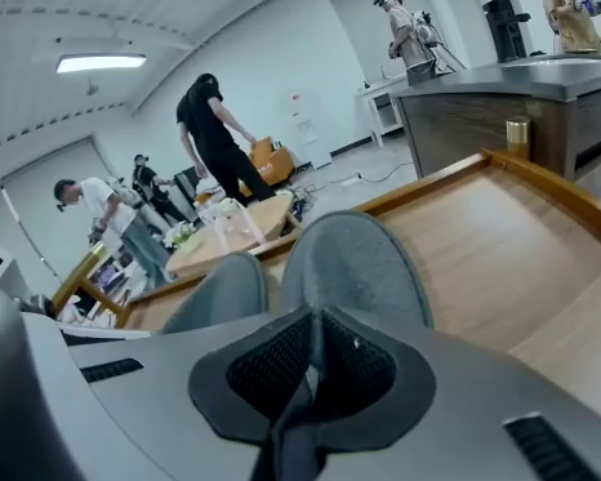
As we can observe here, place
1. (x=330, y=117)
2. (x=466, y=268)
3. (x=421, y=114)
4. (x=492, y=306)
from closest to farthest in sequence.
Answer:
1. (x=492, y=306)
2. (x=466, y=268)
3. (x=421, y=114)
4. (x=330, y=117)

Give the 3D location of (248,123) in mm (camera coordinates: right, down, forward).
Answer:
(-887, -1880, 2796)

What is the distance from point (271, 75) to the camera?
2286 millimetres

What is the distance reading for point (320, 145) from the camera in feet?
8.51

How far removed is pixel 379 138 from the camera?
7.413ft

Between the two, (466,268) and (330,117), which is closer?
(466,268)

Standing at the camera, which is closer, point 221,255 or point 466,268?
point 466,268

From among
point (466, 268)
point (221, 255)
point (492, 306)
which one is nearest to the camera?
point (492, 306)

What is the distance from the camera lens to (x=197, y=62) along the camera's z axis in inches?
87.46

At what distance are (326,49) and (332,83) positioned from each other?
0.50 metres

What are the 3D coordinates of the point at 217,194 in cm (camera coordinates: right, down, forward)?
(-144.4, -77.1, 319.1)

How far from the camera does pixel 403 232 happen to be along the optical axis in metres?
0.16

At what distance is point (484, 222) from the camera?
11.6cm

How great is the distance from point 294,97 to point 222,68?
4.424 feet

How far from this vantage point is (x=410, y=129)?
0.41 metres

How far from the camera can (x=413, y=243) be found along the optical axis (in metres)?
0.14

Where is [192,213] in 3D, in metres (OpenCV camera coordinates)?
(-2.232, -0.513, 3.779)

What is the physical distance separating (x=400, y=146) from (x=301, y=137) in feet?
4.54

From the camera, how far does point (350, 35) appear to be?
180.5 centimetres

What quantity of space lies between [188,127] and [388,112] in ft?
7.74

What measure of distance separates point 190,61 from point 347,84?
8.595ft

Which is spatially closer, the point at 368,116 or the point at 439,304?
the point at 439,304

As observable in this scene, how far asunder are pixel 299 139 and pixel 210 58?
6.583 feet
